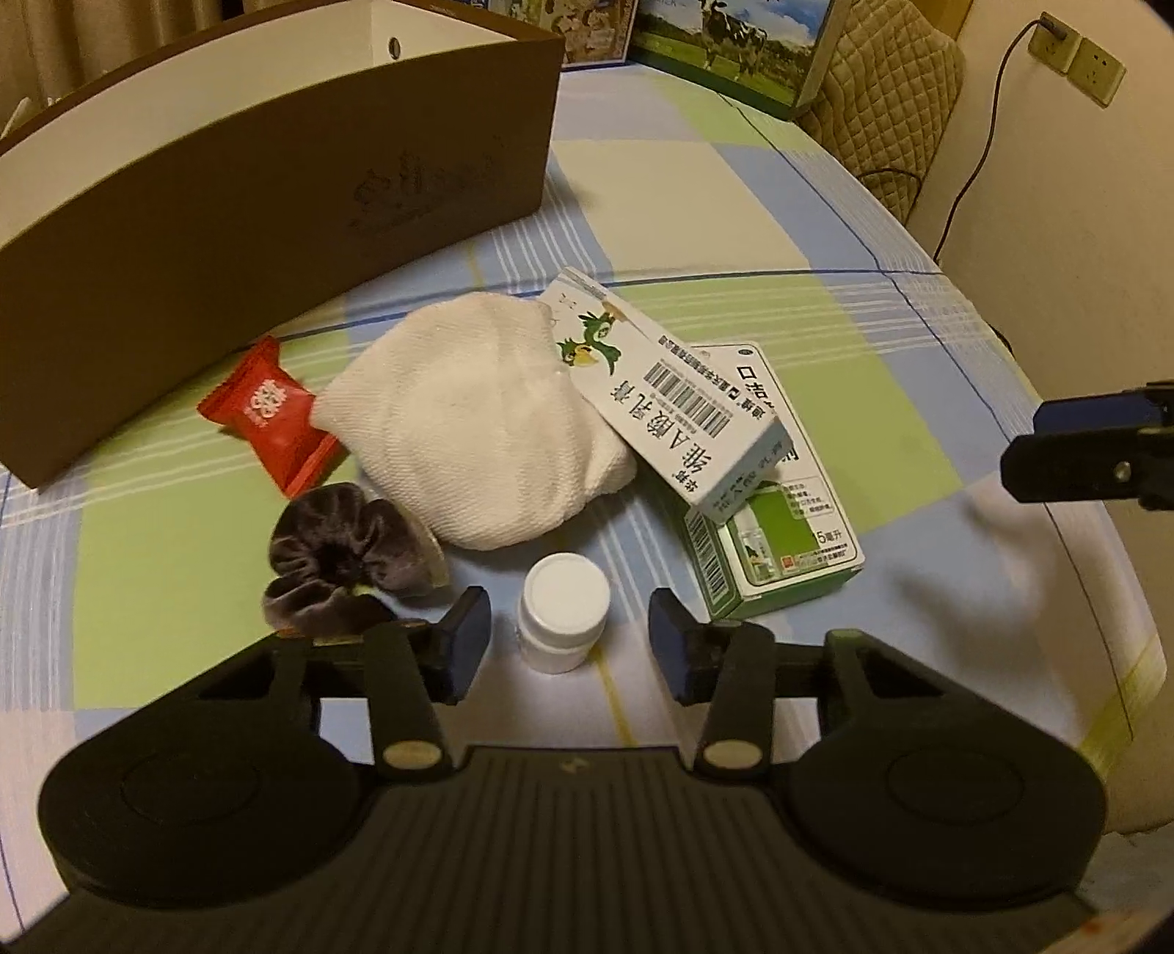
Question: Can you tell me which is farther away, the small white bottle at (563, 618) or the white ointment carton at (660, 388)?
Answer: the white ointment carton

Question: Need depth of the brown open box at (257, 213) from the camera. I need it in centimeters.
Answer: about 18.7 centimeters

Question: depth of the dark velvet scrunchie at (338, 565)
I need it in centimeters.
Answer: about 15.9 centimeters

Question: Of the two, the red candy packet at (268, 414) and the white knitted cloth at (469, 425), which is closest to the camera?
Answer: the white knitted cloth

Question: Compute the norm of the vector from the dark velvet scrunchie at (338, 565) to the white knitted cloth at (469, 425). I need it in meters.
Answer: about 0.061 meters

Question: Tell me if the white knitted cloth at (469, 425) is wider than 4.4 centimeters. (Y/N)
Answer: Y

